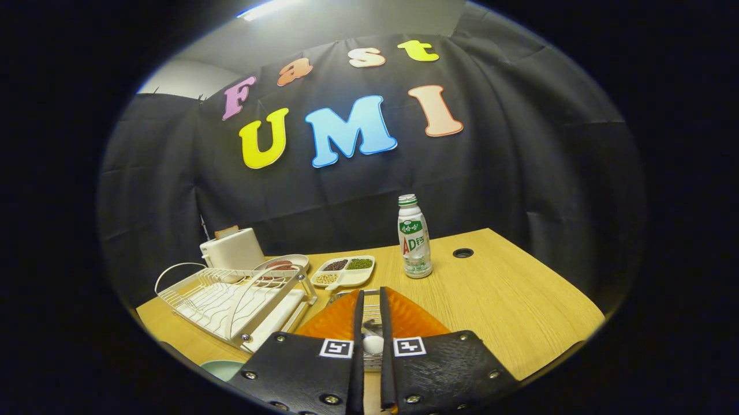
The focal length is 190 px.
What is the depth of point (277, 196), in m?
0.728
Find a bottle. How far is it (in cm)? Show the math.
Pixel: (414, 237)
Endpoints: (398, 238), (428, 234)
Apparent span = sqrt((428 - 398)**2 + (238 - 234)**2) = 30 px
Physical span ~ 6.1 cm
Distance = focal length * physical span / apparent span = 190 * 6.1 / 30 = 38.6 cm
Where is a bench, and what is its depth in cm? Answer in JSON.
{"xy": [508, 287], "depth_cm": 24.5}
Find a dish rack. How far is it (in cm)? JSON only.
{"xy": [231, 297], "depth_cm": 33.1}
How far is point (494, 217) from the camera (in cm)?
66.2
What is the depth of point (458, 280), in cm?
32.5
